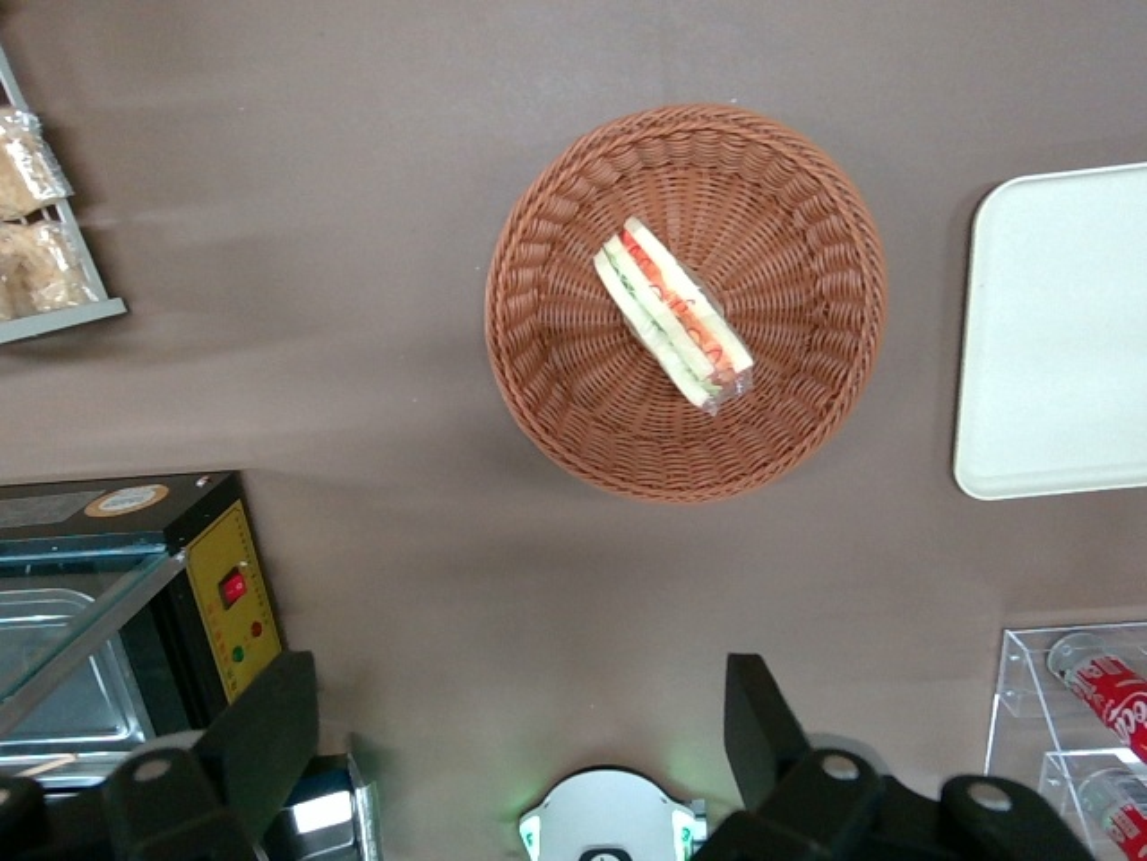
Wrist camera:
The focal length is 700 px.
Input: Tell me how far into the scene the round reddish-brown wicker basket sits, measured from the camera. (in mm) Format: JSON
Output: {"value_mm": 557}
Input: Say which is nearer to the lens: the sandwich or the cream rectangular tray. Format: JSON
Output: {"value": "sandwich"}
Input: Would a 500 mm slot accommodate the round reddish-brown wicker basket widthwise? Format: JSON
Output: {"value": true}
